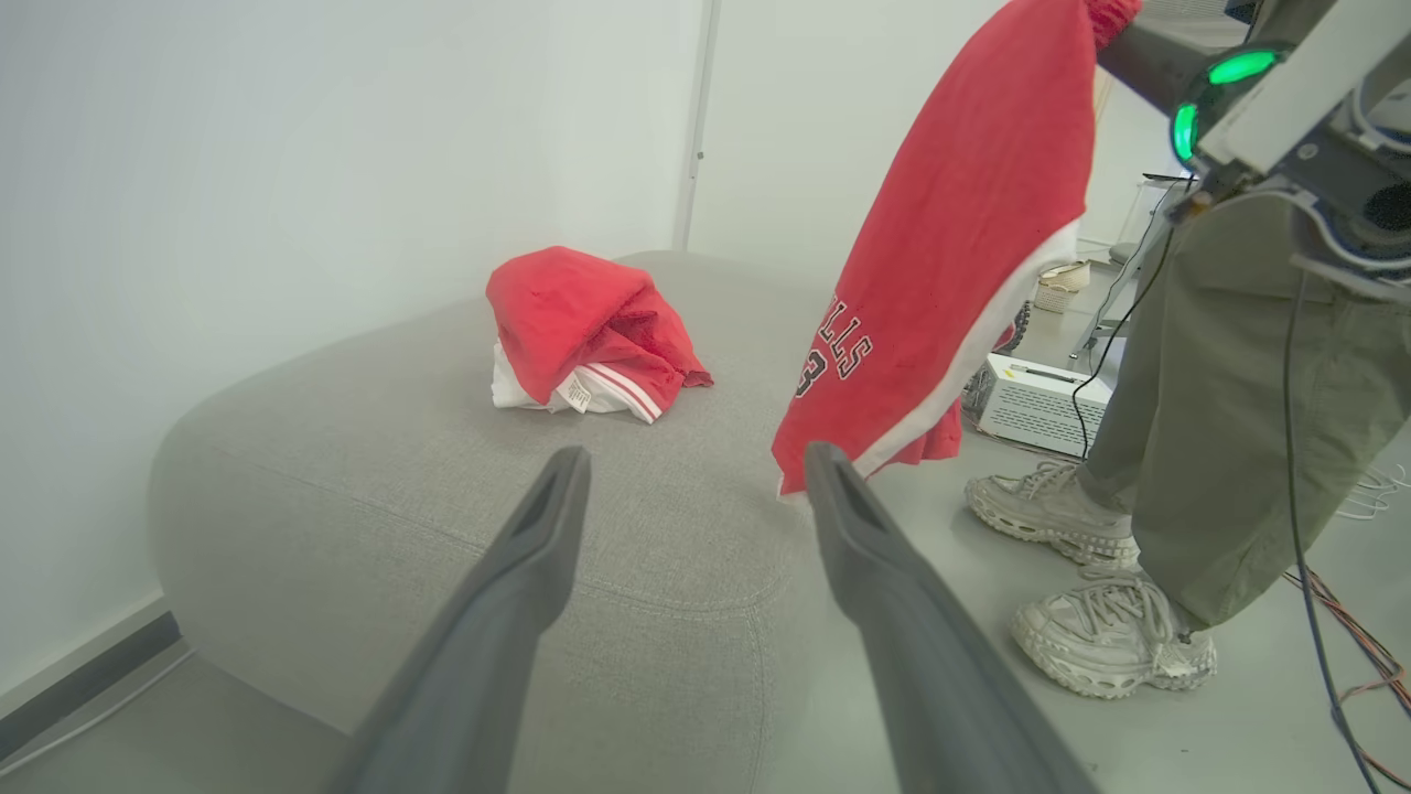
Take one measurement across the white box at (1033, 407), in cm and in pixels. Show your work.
Physical span ~ 20.4 cm
Opposite edges: (1024, 445), (1045, 365)
Span in the image = sqrt((1045 - 1024)**2 + (445 - 365)**2) = 83 px
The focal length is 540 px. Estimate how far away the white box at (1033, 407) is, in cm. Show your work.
Distance from the camera = focal length * physical span / span in the image = 540 * 20.4 / 83 = 132.7 cm
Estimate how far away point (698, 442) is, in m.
0.452
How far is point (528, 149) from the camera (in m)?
0.977
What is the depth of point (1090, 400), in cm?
126.2
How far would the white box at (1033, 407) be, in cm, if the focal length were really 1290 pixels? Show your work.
Distance from the camera = focal length * physical span / span in the image = 1290 * 20.4 / 83 = 317.1 cm
